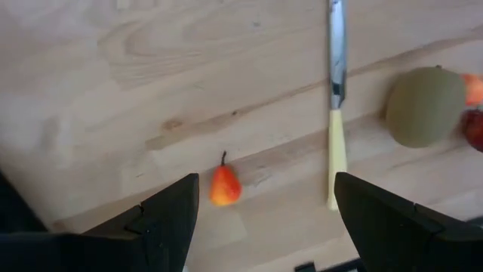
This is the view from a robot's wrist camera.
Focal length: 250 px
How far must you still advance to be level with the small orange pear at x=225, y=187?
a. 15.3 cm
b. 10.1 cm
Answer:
b.
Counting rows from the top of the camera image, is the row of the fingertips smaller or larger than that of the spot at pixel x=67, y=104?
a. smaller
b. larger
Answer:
b.
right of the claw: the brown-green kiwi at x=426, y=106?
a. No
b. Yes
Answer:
b.
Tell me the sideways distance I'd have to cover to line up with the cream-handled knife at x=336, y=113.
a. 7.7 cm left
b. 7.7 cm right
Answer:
b.
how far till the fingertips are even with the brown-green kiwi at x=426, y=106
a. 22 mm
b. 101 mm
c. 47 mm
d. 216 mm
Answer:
b.
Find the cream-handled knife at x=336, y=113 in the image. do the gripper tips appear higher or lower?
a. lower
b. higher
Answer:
a.
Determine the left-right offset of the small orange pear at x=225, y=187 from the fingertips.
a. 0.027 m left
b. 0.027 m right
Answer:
a.
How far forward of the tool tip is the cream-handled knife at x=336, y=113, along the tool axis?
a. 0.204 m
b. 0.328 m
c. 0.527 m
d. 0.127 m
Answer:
d.
